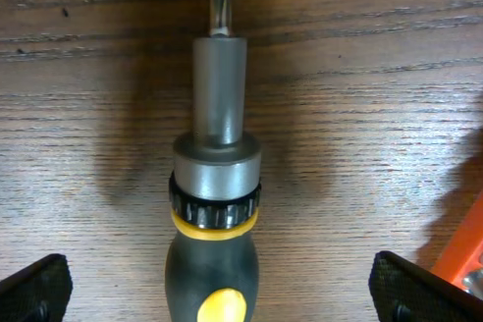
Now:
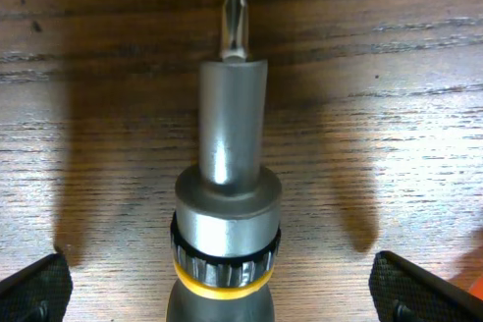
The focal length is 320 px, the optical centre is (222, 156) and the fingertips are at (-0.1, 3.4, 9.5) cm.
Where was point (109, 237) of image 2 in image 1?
[116, 200]
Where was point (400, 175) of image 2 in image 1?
[366, 145]
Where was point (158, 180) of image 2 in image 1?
[160, 147]
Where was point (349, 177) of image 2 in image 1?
[323, 146]
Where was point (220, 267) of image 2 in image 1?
[209, 209]
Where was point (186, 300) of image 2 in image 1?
[181, 248]
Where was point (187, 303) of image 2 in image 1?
[183, 250]
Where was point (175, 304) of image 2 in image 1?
[172, 255]
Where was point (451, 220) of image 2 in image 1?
[414, 189]
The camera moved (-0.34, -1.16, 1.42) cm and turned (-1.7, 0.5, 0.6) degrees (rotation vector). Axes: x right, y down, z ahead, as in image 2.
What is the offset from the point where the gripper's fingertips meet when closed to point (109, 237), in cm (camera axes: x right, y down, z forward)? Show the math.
Match in image 1: (116, 200)
Lens distortion: small
With the camera's turn undone = (116, 200) rotated by (1.7, -0.5, -0.6) degrees = (114, 192)
Parallax in y = 192 - 237 = -45 px
Pixels from centre = 192 - 156 = 36 px
Depth = (focal length · move down - pixels from centre · move ahead) / parallax = (320 · (-1.16) - 36 · 1.42) / (-45) = (-371.2 - 51.12) / (-45) = -422.32 / (-45) = 9.4 cm
Right of the camera = (x - centre x) · depth / focal length = (109 - 222) · 9.4 / 320 = -3.3 cm
Down from the camera = (y - centre y) · depth / focal length = (237 - 156) · 9.4 / 320 = 2.4 cm
From the fingertips = (right, down, depth) - fingertips = (-3.3, 2.4, 9.4) - (-0.1, 3.4, 9.5) = (-3.2, -1.0, -0.1) cm
If I closed now, would that point be between the fingertips? maybe
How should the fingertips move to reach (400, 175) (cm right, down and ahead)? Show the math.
Match in image 1: (366, 145)
Lens distortion: small
With the camera's turn undone = (366, 145) rotated by (1.7, -0.5, -0.6) degrees = (363, 134)
Parallax in y = 134 - 175 = -41 px
Pixels from centre = 134 - 156 = -22 px
Depth = (focal length · move down - pixels from centre · move ahead) / parallax = (320 · (-1.16) - (-22) · 1.42) / (-41) = (-371.2 - (-31.24)) / (-41) = -339.96 / (-41) = 8.3 cm
Right of the camera = (x - centre x) · depth / focal length = (400 - 222) · 8.3 / 320 = 4.6 cm
Down from the camera = (y - centre y) · depth / focal length = (175 - 156) · 8.3 / 320 = 0.5 cm
From the fingertips = (right, down, depth) - fingertips = (4.6, 0.5, 8.3) - (-0.1, 3.4, 9.5) = (4.7, -2.9, -1.2) cm
If I closed now, would that point be between the fingertips? no
